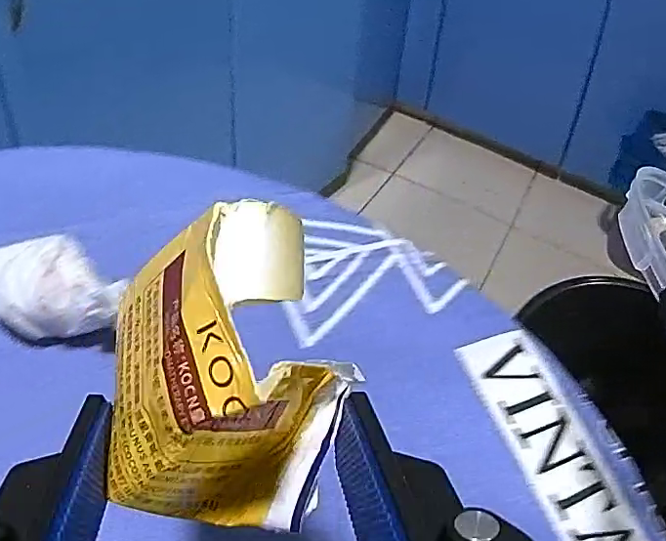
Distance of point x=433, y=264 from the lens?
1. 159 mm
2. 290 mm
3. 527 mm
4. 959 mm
2. 290 mm
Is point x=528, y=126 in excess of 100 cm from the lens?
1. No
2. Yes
2. Yes
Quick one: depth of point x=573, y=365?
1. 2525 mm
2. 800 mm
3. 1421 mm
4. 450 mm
4. 450 mm
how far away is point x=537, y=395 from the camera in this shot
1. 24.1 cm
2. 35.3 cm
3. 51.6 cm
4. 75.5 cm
1. 24.1 cm
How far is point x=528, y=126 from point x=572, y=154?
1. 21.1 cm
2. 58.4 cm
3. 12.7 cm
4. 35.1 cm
3. 12.7 cm
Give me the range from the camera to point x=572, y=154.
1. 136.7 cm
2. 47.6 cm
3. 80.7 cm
1. 136.7 cm
